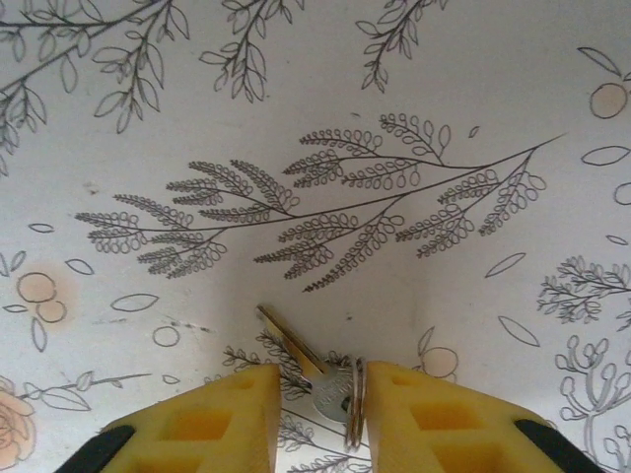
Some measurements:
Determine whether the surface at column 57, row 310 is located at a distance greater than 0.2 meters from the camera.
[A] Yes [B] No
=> B
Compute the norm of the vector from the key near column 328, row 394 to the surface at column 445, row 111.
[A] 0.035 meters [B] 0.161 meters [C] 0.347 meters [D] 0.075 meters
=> D
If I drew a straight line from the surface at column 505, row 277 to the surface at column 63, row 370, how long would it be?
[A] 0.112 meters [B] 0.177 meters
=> A
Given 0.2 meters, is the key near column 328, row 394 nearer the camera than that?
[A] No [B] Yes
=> B
